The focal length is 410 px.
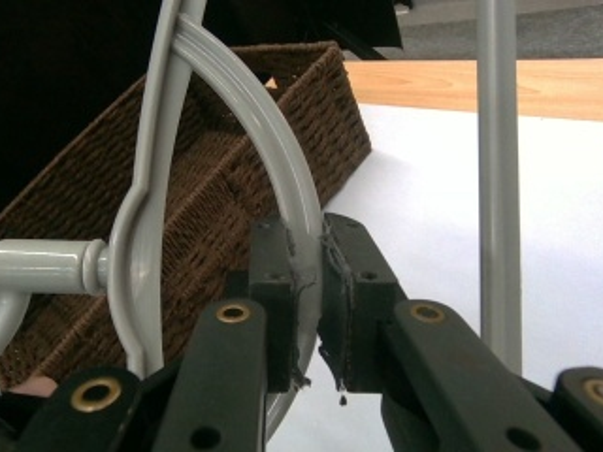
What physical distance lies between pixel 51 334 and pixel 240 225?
29.0 centimetres

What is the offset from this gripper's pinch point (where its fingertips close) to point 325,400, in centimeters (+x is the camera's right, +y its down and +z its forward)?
(1.6, 11.2, 16.7)

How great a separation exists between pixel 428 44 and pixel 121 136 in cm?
152.3

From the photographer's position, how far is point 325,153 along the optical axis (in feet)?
1.192

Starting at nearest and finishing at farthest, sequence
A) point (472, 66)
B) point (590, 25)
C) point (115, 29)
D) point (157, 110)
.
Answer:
point (157, 110) < point (472, 66) < point (115, 29) < point (590, 25)

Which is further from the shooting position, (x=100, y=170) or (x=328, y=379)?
(x=100, y=170)

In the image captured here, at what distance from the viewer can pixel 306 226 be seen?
0.092 meters

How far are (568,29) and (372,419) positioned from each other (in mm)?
1559

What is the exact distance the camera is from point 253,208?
31.8cm

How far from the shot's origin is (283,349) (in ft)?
0.249

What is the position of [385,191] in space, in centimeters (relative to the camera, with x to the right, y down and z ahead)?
(7.3, -3.1, 37.1)

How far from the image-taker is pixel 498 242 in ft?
0.315

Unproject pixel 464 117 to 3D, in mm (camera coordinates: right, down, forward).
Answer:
(148, -99, 386)

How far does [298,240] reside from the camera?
92mm

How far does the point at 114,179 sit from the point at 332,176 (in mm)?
287

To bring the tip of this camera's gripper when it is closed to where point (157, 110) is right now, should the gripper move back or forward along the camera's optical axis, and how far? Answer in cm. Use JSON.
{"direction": "back", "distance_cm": 2.5}

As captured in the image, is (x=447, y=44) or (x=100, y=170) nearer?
(x=100, y=170)

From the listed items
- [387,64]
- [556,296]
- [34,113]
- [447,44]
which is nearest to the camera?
[556,296]

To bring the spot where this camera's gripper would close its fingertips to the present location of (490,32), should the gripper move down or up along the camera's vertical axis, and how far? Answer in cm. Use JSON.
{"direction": "up", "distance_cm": 5.1}

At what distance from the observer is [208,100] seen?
0.529 m

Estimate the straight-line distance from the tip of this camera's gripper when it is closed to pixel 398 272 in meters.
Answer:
0.219

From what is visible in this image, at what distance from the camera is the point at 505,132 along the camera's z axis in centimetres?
9.7

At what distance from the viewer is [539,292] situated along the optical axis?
0.268 metres

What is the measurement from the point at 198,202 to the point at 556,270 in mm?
238

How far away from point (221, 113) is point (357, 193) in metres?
0.240

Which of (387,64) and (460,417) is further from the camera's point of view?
(387,64)

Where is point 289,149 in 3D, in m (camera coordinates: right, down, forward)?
(-0.003, -0.017, 0.091)
